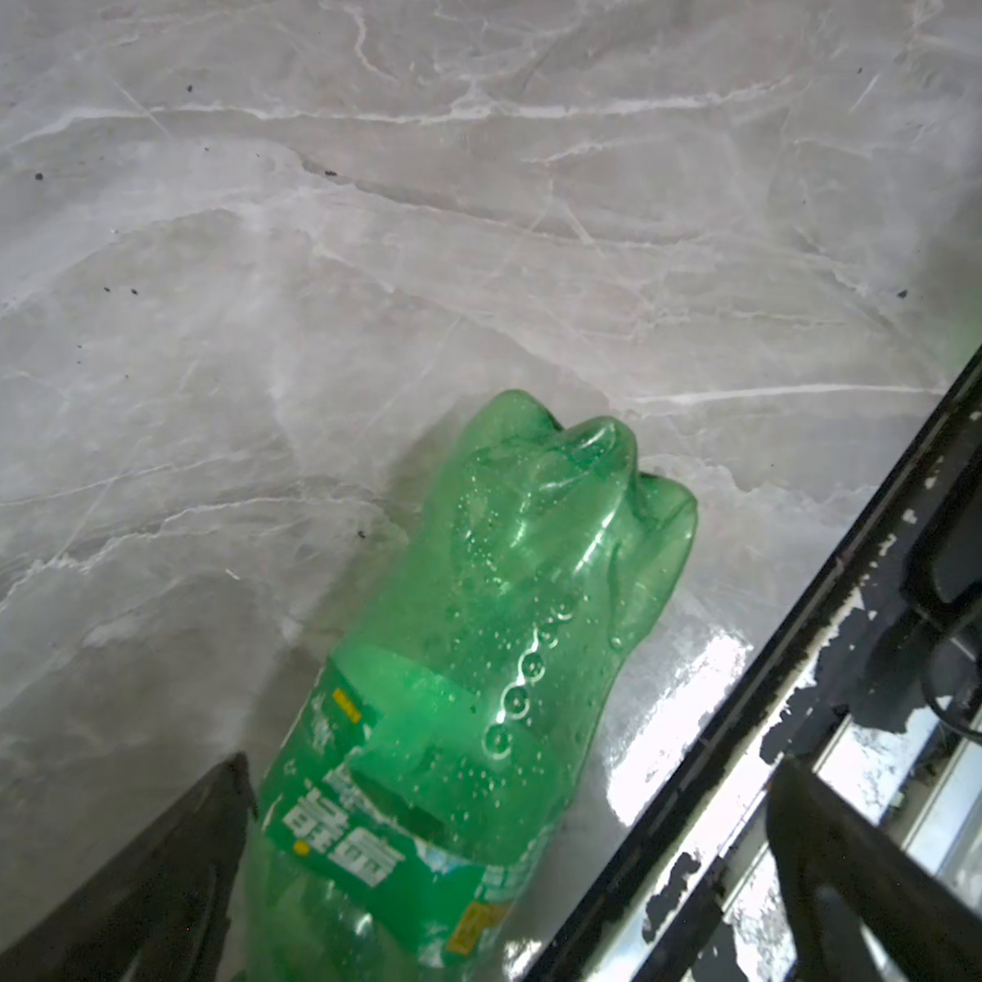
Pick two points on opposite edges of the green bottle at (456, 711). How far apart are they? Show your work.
Physical span ≈ 5.5 cm
Opposite edges: (336, 647), (577, 777)
Apparent span = sqrt((577 - 336)^2 + (777 - 647)^2) = 274 px
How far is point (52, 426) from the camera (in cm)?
17.1
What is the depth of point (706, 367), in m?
0.193
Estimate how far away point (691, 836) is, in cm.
15.3
